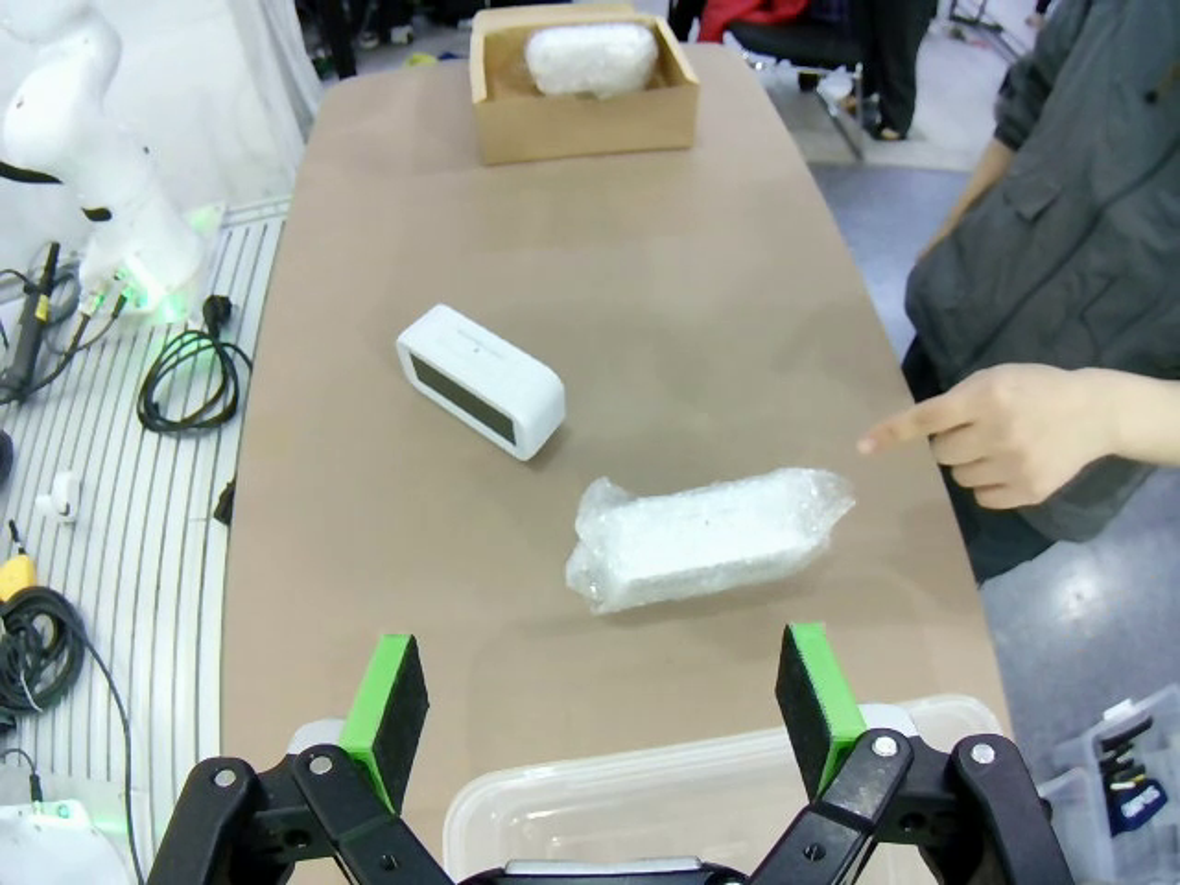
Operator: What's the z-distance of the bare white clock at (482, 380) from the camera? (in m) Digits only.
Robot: 0.481
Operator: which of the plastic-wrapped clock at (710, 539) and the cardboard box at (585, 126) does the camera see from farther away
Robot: cardboard box
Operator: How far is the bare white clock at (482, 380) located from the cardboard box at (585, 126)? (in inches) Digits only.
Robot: 14.4
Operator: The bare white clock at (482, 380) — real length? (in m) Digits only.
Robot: 0.140
